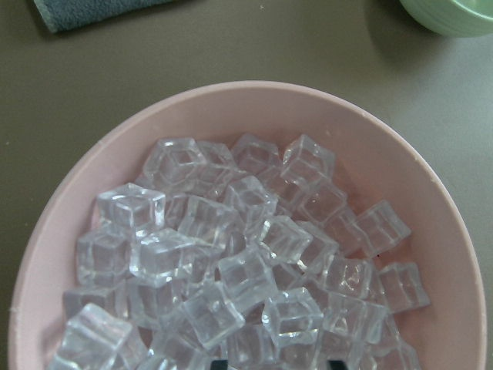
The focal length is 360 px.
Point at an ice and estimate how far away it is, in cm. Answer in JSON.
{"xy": [406, 294], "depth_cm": 19.0}
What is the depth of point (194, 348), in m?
0.177
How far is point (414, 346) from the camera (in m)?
0.195
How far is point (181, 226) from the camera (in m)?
0.192
